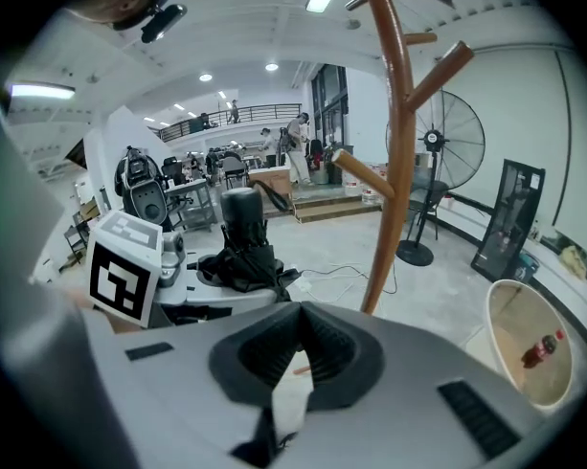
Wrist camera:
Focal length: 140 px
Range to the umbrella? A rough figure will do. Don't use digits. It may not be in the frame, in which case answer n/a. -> fourteen centimetres
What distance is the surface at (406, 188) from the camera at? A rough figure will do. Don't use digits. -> fifteen centimetres
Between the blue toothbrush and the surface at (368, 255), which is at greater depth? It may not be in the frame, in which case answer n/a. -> n/a
